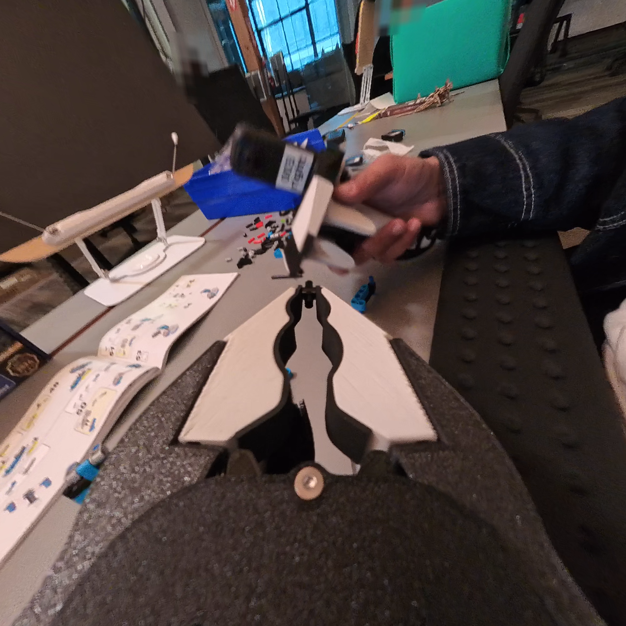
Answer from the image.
- range to the open instruction booklet at column 135, row 345: 0.326 meters.
- 3D dist the open instruction booklet at column 135, row 345 to the small black pin at column 308, row 295: 0.290 meters.
- the grey table at column 399, row 325 depth from viewpoint: 0.255 meters.
- the spot at column 128, row 106 camera range: 0.436 meters.
- the blue bin at column 237, row 196 distance from lens: 0.584 meters.
- depth reading for the small black pin at column 308, row 295: 0.140 meters.
